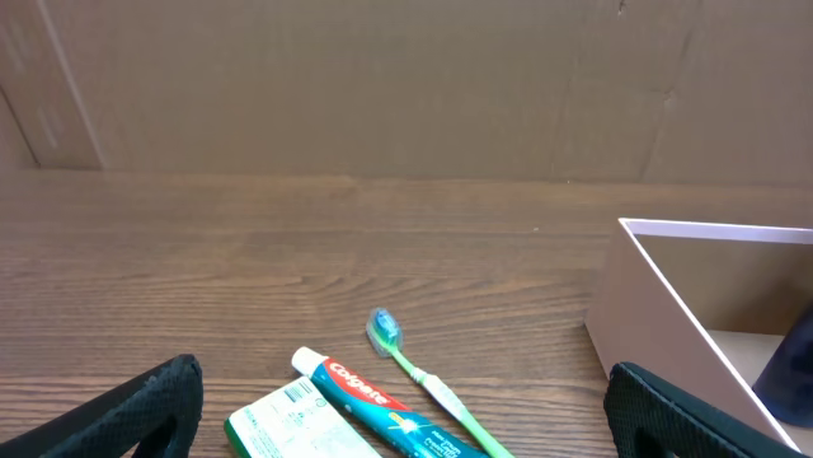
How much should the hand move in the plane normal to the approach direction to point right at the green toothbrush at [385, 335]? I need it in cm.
The gripper should go 1.6 centimeters left and 14.0 centimeters down.

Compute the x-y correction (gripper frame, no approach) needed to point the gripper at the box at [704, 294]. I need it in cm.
In gripper coordinates, pointing the fingers straight at the box at [704, 294] calls for a shift of 24.3 centimeters right and 12.1 centimeters down.

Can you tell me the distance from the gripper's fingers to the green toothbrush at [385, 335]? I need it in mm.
228 millimeters from the fingertips.

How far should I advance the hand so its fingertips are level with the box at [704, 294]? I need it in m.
Something like 0.207 meters.

